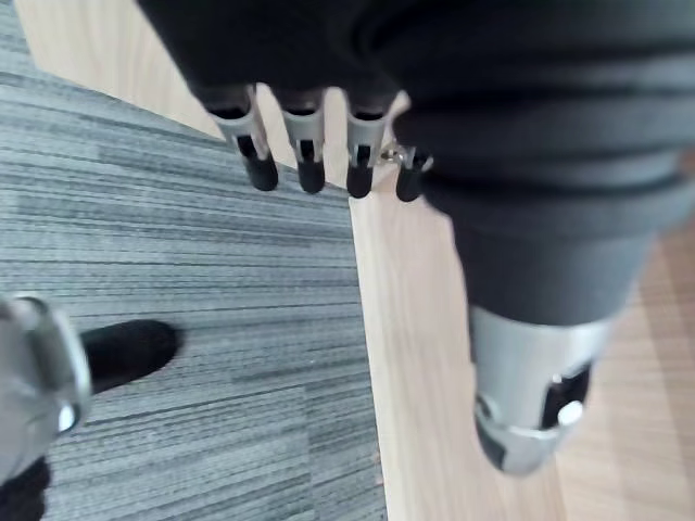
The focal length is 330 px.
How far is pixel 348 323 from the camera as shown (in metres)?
0.535

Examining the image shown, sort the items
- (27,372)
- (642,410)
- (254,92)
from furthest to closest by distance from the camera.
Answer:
(642,410), (27,372), (254,92)

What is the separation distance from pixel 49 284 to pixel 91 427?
0.525 feet

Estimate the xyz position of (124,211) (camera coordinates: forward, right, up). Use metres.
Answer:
(0.408, -0.288, 0.072)

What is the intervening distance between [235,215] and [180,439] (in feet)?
0.965

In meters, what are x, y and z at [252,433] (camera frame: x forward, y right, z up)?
(0.427, -0.136, -0.214)

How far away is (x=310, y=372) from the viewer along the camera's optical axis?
483 millimetres

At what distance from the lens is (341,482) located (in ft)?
1.554

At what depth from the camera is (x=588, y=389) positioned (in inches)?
2.04

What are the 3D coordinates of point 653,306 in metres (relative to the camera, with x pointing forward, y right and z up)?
(0.493, 0.445, -0.057)

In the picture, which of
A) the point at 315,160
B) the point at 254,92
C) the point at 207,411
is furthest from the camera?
the point at 207,411

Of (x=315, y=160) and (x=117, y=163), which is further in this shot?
(x=117, y=163)

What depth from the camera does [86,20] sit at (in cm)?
28.3

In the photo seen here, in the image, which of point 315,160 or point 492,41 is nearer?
point 492,41

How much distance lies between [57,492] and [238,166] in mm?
435

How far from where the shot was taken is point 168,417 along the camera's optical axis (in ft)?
1.265

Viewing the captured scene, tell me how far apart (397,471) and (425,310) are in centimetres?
23.9

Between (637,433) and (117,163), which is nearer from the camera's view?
(117,163)

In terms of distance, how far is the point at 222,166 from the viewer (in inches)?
19.02

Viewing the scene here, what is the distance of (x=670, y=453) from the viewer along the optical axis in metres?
0.475

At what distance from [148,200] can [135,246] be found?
6.4 cm

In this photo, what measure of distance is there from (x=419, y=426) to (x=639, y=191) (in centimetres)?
50.3

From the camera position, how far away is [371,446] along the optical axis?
509 mm
